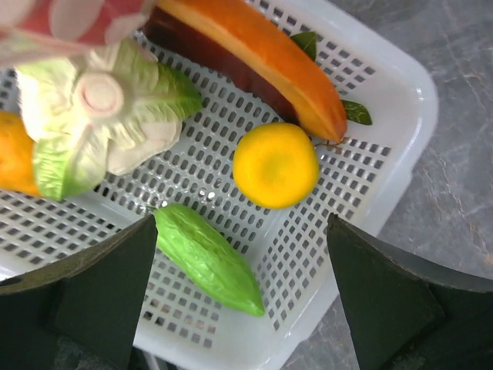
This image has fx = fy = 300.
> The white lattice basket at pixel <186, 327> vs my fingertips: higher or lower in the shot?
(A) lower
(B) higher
(A) lower
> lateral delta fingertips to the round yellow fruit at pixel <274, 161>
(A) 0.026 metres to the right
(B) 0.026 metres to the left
(A) 0.026 metres to the right
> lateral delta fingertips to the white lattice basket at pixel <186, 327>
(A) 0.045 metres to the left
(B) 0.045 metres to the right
(A) 0.045 metres to the left
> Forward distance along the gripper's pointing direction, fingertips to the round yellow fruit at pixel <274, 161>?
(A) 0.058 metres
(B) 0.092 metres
(B) 0.092 metres
